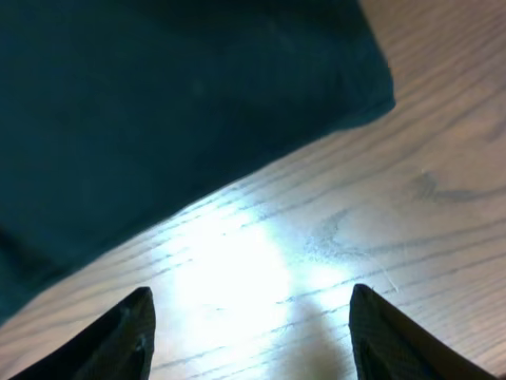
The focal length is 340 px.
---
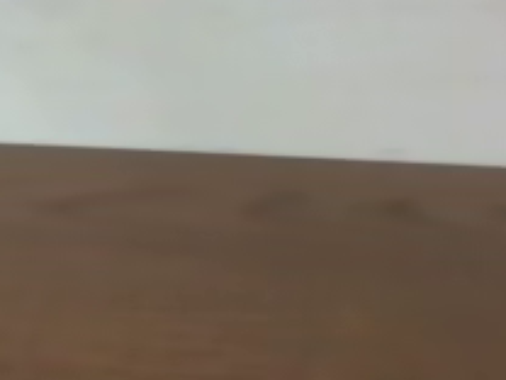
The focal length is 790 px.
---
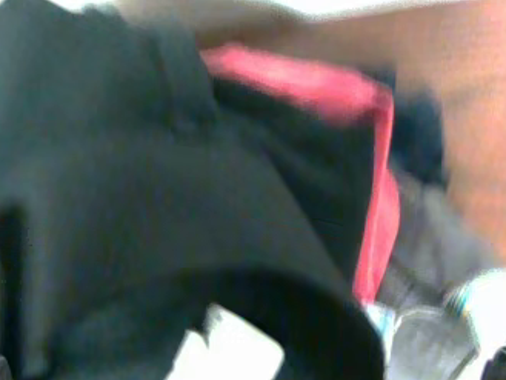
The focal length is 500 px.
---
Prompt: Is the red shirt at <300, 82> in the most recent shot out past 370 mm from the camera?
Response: no

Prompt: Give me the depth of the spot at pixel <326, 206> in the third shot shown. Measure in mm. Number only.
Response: 203

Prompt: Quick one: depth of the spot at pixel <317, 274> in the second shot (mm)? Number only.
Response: 476

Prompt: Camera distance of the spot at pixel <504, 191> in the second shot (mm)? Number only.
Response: 594

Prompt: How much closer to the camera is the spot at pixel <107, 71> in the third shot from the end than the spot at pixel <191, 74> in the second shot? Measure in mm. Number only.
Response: 399

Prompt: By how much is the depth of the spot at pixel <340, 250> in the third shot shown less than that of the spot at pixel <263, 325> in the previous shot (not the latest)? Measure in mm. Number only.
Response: 225

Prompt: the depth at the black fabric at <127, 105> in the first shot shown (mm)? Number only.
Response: 205

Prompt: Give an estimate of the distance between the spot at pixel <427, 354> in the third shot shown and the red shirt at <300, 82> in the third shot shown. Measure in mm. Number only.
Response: 133

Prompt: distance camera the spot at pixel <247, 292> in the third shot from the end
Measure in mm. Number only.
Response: 250

